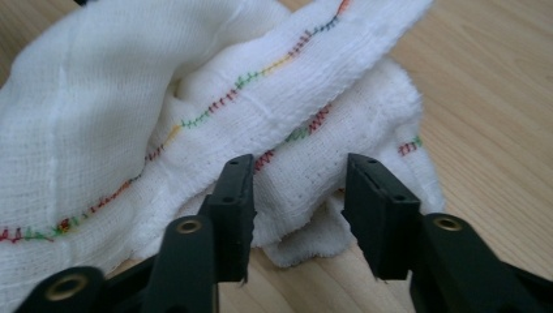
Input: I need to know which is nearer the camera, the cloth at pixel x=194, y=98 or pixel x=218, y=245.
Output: Pixel x=218, y=245
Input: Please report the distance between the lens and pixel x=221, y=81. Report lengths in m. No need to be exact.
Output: 0.12 meters
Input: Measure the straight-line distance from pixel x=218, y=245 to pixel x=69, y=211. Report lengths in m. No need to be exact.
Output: 0.07 meters
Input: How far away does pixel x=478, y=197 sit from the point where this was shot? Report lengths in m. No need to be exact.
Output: 0.13 meters
